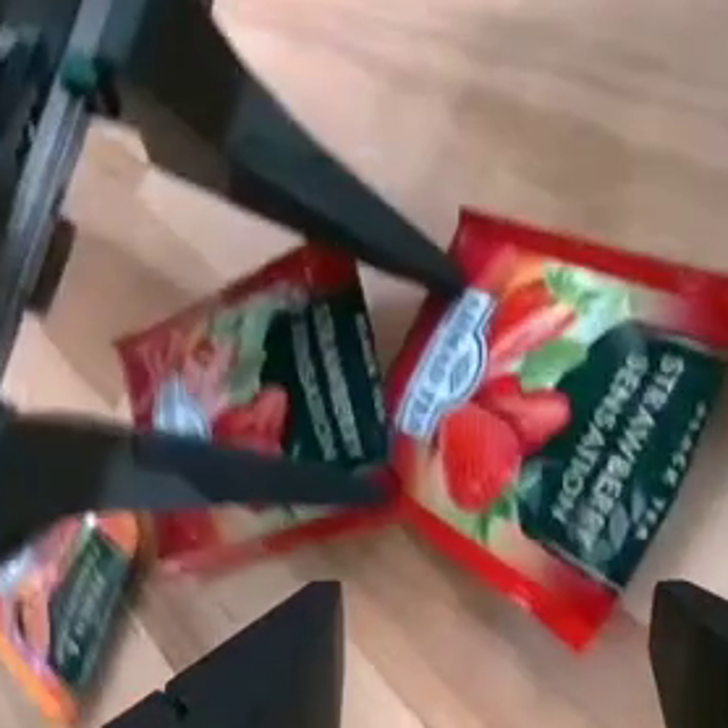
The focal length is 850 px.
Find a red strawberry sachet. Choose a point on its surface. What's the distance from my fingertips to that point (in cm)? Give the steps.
Where the fingertips would meet: pixel (514, 611), depth ≈ 10.9 cm
Red strawberry sachet: pixel (559, 373), depth ≈ 15.7 cm
Ahead = object depth − fingertip depth = 15.7 − 10.9 = 4.8 cm
Right of the fingertips ≈ 1.3 cm
Down from the fingertips ≈ -3.6 cm
Distance = √(ahead² + right² + down²) = √(4.8² + 1.3² + (-3.6)²) = 6.1 cm
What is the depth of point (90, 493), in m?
0.159
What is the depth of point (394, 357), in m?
0.190
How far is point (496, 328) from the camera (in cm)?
16.9
